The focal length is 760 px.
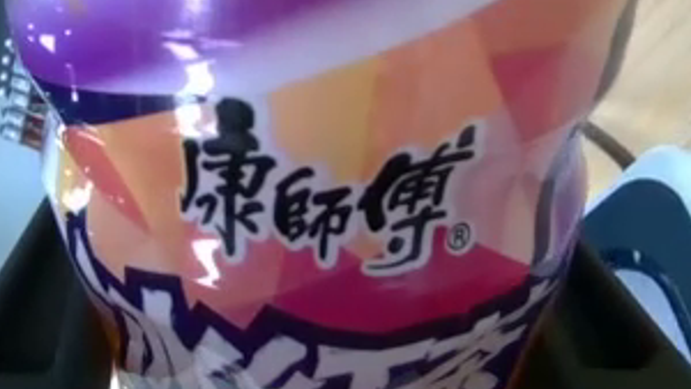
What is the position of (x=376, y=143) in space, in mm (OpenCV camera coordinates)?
(2, -4, 62)

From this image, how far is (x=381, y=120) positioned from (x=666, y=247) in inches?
3.89

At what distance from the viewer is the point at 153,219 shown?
0.067m

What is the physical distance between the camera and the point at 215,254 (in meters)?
0.067

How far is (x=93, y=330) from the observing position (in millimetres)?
84

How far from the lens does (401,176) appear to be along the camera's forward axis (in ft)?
0.209

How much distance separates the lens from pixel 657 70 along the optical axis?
0.274 metres

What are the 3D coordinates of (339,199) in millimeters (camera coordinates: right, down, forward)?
(-1, 0, 64)

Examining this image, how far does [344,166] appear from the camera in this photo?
0.204 feet

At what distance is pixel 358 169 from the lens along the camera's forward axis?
63 millimetres

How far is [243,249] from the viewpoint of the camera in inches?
2.62

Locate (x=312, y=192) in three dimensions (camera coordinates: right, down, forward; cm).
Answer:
(-0.3, 0.0, 6.3)

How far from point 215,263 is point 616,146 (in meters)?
0.241

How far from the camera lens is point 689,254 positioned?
137mm
